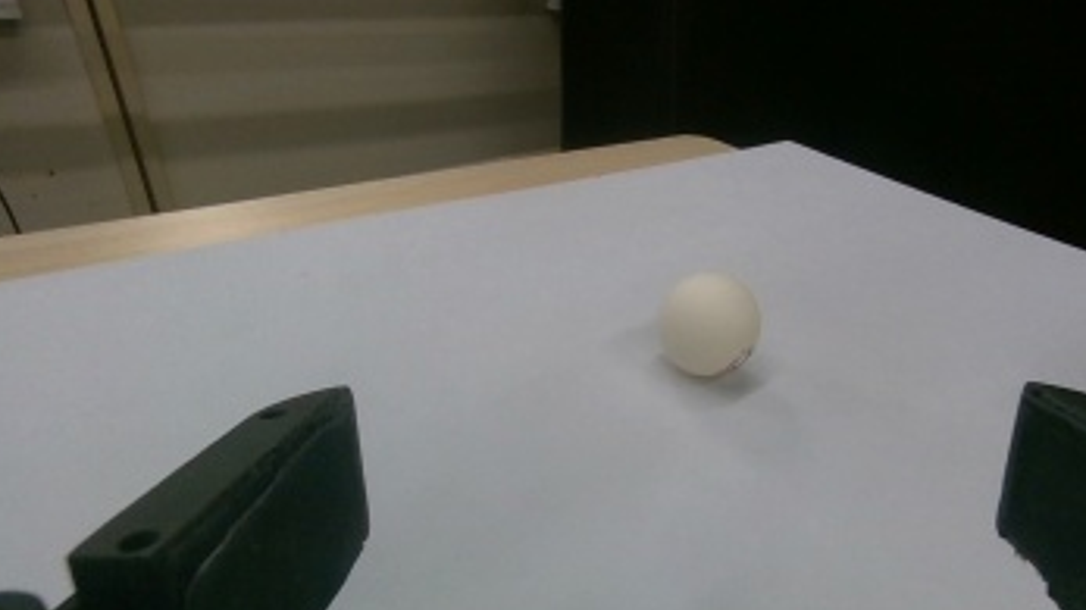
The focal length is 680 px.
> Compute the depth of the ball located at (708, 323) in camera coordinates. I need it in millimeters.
245 millimeters.
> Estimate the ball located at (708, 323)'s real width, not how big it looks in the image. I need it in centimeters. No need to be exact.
4 centimeters.
